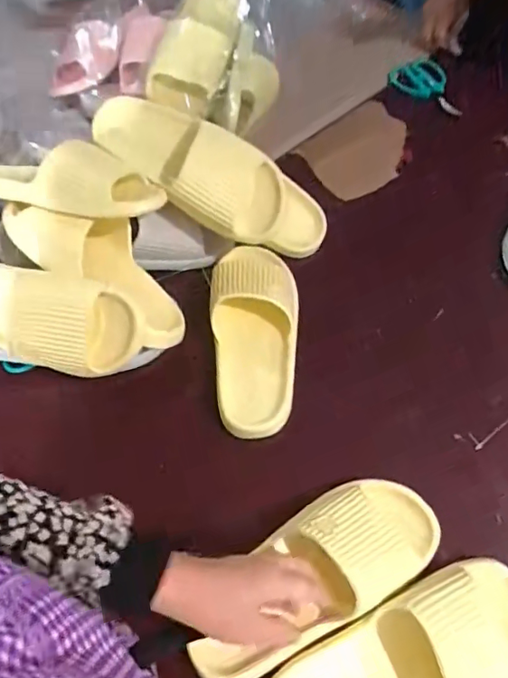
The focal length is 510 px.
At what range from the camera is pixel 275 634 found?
40.6 cm

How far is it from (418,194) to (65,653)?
0.652 metres

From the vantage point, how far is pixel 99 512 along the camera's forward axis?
1.263 feet

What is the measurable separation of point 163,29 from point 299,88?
703 millimetres

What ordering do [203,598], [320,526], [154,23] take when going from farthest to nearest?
[154,23]
[320,526]
[203,598]

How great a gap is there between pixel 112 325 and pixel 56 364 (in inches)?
2.93

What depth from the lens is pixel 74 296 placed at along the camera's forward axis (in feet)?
1.628

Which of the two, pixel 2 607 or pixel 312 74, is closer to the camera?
pixel 2 607

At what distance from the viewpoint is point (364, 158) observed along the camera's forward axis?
0.854 m

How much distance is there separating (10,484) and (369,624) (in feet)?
1.041

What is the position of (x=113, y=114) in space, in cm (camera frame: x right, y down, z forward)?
(-16.4, -26.2, 59.9)

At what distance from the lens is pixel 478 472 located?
548 millimetres

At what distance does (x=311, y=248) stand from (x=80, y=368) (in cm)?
33.2

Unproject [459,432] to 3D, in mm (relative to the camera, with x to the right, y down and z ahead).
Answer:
(227, 103, 567)

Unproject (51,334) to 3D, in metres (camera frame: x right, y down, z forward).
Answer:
(-0.205, -0.005, 0.519)

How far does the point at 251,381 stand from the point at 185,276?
0.189 meters

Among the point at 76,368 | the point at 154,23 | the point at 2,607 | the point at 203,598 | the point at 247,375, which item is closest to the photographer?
the point at 2,607

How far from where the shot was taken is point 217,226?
0.583m

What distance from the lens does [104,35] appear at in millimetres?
786

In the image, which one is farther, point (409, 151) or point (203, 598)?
point (409, 151)

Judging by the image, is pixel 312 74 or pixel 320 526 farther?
pixel 312 74

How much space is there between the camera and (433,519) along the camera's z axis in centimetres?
50.6

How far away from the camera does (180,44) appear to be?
0.787 meters
